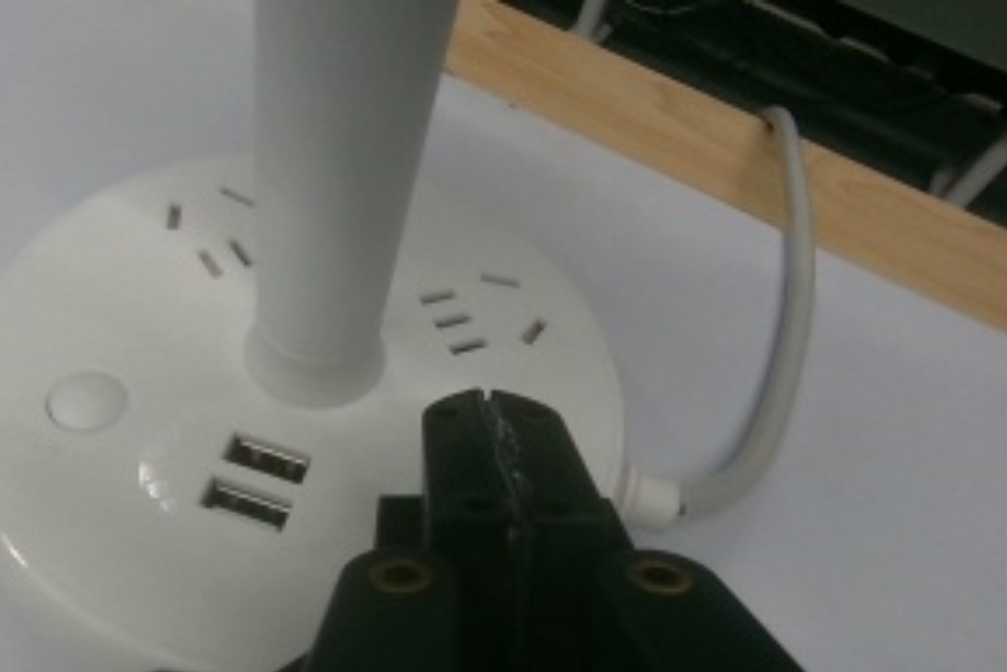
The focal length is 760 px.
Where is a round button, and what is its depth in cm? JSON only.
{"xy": [88, 395], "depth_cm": 12.1}
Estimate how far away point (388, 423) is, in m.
0.127
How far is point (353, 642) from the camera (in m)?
0.065
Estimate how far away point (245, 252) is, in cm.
14.3
